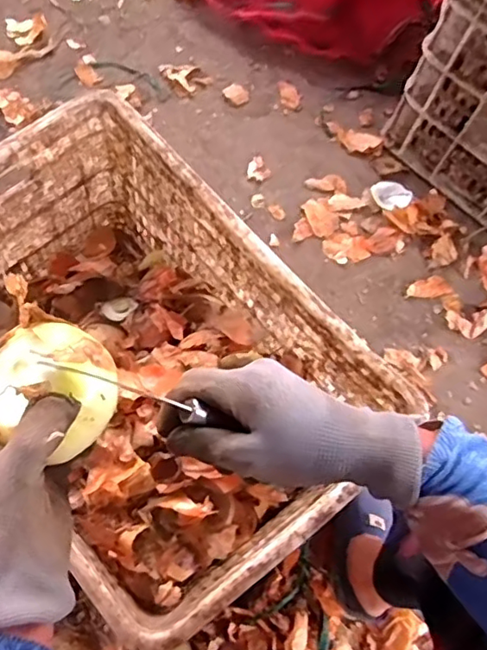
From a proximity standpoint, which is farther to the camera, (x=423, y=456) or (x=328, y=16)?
(x=328, y=16)

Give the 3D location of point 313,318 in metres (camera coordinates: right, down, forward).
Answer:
(0.067, -0.004, 0.599)

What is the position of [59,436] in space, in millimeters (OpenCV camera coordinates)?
(-99, 60, 287)

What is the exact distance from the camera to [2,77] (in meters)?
1.002

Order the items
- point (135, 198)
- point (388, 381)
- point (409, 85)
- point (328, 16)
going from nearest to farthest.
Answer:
point (388, 381) < point (135, 198) < point (409, 85) < point (328, 16)

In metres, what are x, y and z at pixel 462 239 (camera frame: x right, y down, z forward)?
(0.333, -0.128, 0.977)

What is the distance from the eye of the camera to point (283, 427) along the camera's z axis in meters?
0.315

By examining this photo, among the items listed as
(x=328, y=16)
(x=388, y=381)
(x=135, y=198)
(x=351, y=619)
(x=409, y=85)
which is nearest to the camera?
(x=388, y=381)

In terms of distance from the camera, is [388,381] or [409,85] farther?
[409,85]

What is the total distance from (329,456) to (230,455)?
54mm

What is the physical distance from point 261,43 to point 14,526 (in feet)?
3.317

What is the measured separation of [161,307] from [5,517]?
44.7 centimetres

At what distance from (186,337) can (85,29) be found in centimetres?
71.4

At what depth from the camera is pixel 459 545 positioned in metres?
0.328

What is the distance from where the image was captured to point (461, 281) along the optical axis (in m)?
0.947

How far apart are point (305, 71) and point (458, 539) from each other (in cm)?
93.5

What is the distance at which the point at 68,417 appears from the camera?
294 mm

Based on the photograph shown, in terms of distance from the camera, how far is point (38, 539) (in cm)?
28.7

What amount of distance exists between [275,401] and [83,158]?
0.534m

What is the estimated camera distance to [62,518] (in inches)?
12.72

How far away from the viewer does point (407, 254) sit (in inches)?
37.42

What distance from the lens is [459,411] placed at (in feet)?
2.808
